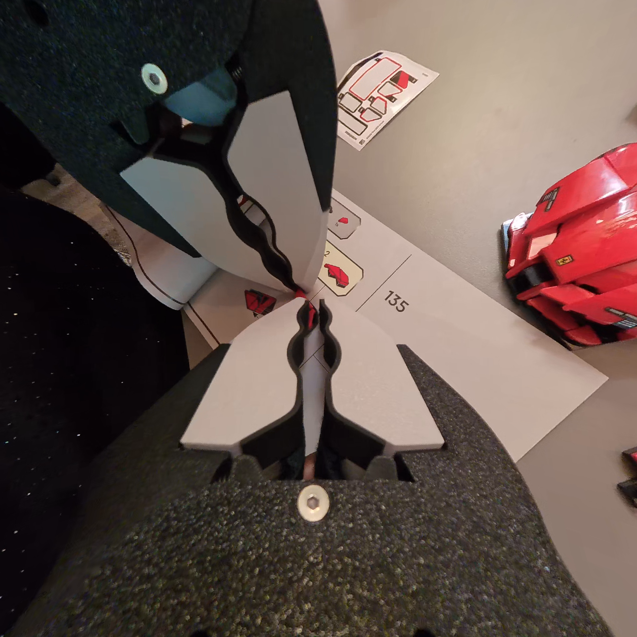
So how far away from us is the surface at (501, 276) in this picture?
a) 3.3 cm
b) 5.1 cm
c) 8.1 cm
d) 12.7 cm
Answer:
d)
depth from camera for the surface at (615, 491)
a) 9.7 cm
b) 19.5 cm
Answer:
a)
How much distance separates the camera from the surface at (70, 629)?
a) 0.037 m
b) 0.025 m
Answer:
a)
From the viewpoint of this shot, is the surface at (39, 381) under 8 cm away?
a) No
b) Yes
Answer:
a)
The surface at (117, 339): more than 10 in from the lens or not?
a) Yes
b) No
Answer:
b)
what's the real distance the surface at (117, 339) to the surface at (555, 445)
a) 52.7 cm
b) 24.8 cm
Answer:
b)
